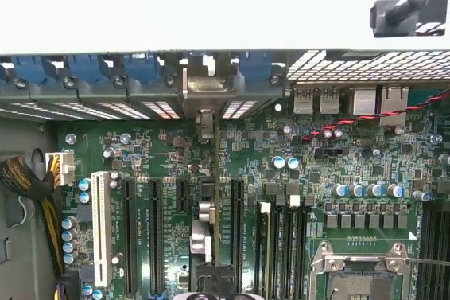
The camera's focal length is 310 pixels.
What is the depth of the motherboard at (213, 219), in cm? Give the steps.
Actual span ~ 27.4 cm
Edge pixels: (63, 217), (421, 224)
Apparent span = sqrt((421 - 63)**2 + (224 - 217)**2) = 358 px
Depth = focal length * actual span / apparent span = 310 * 27.4 / 358 = 23.7 cm
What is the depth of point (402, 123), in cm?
19.9
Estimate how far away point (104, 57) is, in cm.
11.6
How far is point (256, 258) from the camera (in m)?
0.240
